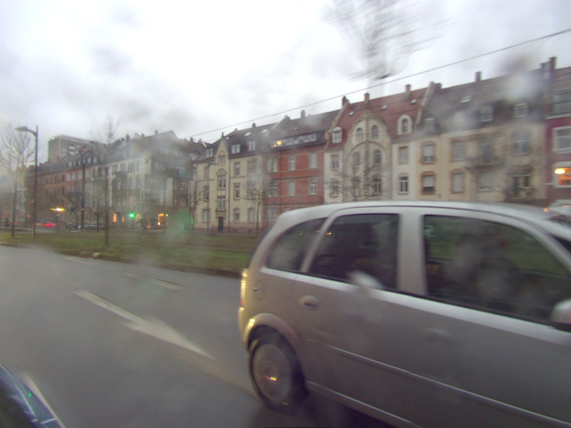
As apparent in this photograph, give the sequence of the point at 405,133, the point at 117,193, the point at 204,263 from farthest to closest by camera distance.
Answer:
the point at 117,193 → the point at 405,133 → the point at 204,263

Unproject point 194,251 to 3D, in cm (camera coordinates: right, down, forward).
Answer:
(-312, 128, 1246)

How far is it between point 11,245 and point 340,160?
3460cm

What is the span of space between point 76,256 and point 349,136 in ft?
119

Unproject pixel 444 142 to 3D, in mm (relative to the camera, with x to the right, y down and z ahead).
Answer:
(16777, -7370, 36899)

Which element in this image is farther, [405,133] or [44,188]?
[44,188]

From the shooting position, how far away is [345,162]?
4458 cm

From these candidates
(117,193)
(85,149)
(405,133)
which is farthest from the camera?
(117,193)

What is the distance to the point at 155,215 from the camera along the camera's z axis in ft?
247

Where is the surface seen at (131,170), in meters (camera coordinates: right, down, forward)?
(-33.14, -9.07, 78.14)

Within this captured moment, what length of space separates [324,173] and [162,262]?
37.5m

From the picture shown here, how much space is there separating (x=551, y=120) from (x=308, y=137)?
89.3 feet

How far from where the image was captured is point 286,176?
50855 mm

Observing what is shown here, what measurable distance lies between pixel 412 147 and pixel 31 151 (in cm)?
3488

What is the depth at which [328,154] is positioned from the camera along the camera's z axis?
1828 inches

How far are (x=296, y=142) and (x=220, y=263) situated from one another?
41.4 meters

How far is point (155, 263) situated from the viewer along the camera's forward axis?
10.9 metres

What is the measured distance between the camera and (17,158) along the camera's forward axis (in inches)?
972

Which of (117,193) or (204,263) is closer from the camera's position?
(204,263)

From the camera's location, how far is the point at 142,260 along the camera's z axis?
11.6m

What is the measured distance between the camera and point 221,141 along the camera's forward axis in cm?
5944

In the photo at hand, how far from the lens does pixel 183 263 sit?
10407 mm
